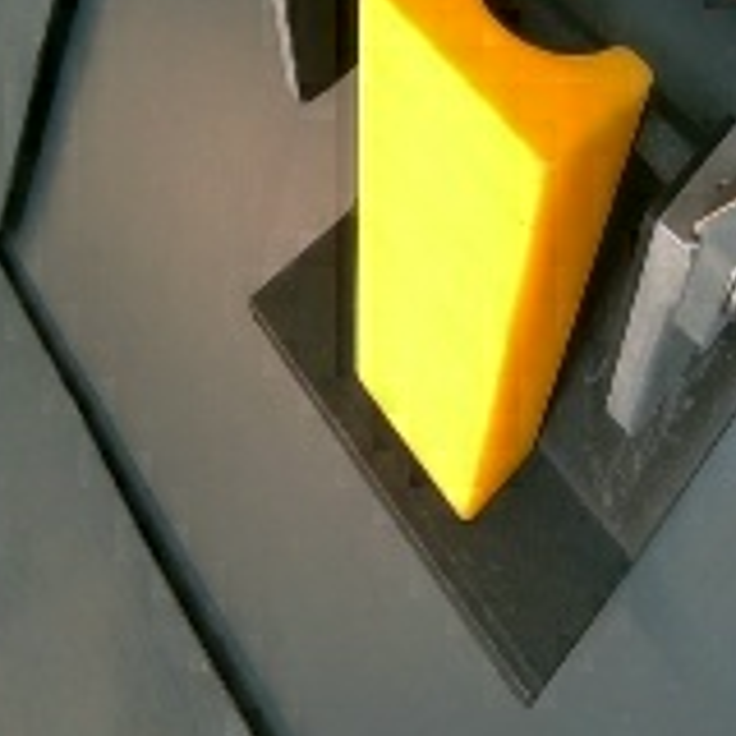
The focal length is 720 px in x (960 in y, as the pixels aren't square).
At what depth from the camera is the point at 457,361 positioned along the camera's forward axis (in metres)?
0.157

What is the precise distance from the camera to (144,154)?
30.8cm

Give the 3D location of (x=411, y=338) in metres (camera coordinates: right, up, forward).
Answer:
(0.011, 0.005, 0.171)

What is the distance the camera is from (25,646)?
1.002ft

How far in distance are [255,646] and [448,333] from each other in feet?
0.573

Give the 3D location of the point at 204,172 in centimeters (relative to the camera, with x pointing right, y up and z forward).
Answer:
(-6.4, 5.8, 28.7)

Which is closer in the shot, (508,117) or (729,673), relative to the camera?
(508,117)

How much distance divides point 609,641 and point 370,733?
98 millimetres

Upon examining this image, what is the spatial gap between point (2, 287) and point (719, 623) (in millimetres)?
342

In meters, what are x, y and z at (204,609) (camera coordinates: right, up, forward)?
(-0.067, -0.075, 0.309)

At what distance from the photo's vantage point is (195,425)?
30.3 centimetres

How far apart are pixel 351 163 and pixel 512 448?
0.325ft

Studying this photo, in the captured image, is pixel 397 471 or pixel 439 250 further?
pixel 397 471

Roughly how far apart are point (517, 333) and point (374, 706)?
0.154 metres

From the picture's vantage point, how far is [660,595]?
7.50 inches

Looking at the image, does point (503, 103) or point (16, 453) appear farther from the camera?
point (16, 453)

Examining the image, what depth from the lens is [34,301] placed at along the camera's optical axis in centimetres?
36.9

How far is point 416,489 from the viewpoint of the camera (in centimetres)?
19.8

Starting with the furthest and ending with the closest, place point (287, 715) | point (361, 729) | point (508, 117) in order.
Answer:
point (287, 715) → point (361, 729) → point (508, 117)

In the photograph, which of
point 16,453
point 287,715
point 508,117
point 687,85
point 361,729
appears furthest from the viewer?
point 16,453

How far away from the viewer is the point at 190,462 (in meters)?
0.306

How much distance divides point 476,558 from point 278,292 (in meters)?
0.086

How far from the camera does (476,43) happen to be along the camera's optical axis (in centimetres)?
11.9
